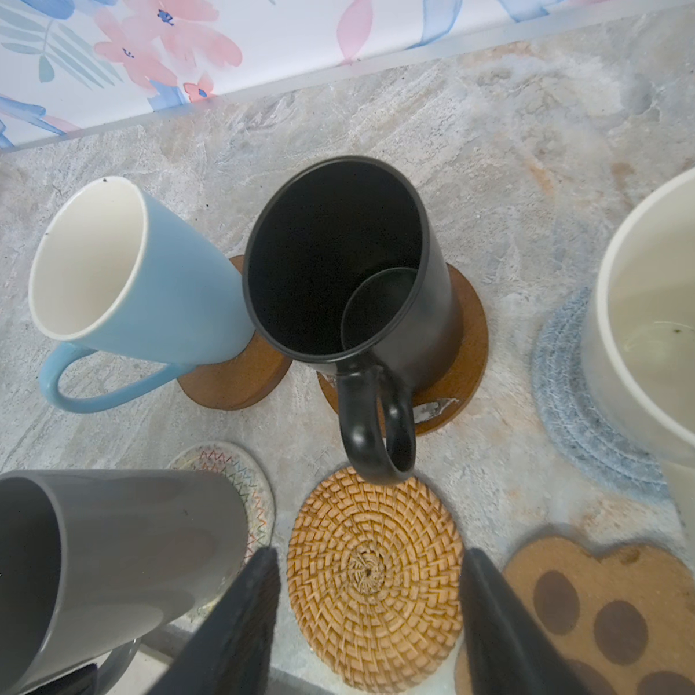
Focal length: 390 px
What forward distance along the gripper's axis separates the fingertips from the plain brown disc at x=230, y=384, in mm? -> Around 173 millimeters.
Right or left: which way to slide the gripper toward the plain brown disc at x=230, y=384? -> Left.
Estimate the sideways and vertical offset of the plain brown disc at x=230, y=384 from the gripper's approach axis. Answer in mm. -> Left 93 millimeters, down 58 millimeters.
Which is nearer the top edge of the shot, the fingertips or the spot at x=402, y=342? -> The spot at x=402, y=342.
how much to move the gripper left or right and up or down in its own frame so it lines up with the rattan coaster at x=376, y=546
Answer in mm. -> Right 7 millimeters, down 105 millimeters.
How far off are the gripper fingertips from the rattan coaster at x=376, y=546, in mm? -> Around 136 millimeters.
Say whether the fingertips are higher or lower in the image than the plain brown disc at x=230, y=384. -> Lower.
